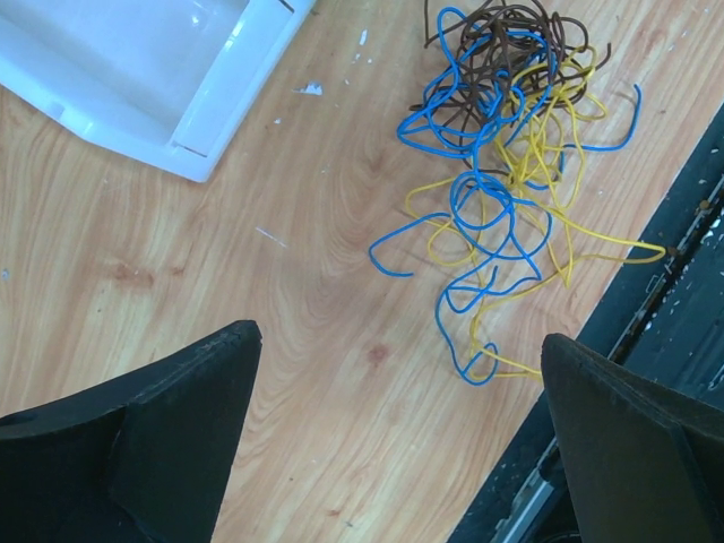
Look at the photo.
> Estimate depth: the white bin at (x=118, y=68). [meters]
0.296 m.
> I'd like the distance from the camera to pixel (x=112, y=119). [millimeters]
248 mm.
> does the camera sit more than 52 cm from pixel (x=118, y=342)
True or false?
False.
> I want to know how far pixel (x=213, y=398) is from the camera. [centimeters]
11.7 cm.
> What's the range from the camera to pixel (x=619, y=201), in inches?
11.8 in.
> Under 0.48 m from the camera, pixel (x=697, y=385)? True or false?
True.
